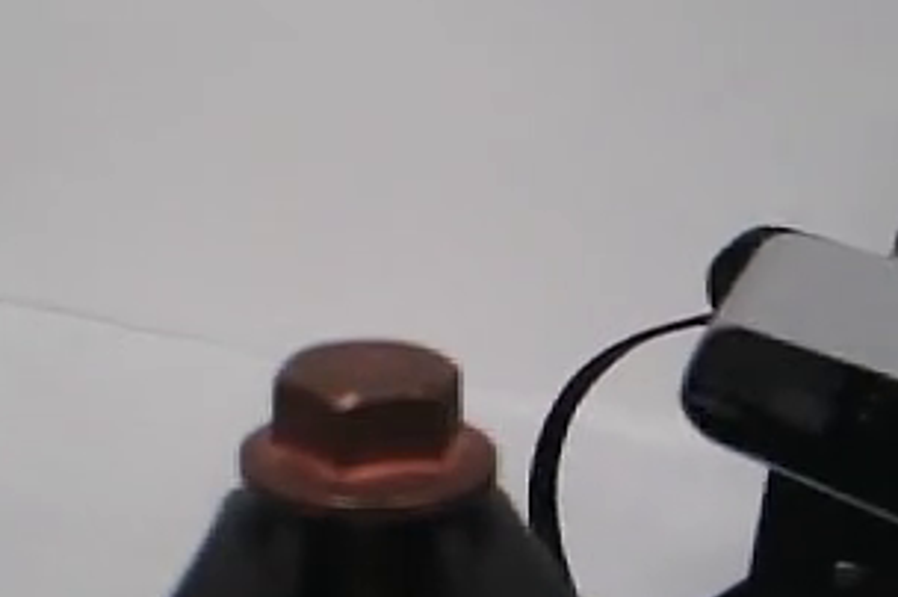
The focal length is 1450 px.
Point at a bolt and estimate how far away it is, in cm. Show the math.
Location: (367, 435)
Edges: (267, 427), (468, 427)
Size in pixels = 468 − 267 = 201 px
Physical size ≈ 1.6 cm
Distance = focal length × physical size ÷ size in pixels = 1450 × 1.6 ÷ 201 = 11.5 cm
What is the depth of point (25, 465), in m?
0.650
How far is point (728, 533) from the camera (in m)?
0.644
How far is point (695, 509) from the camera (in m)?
0.661
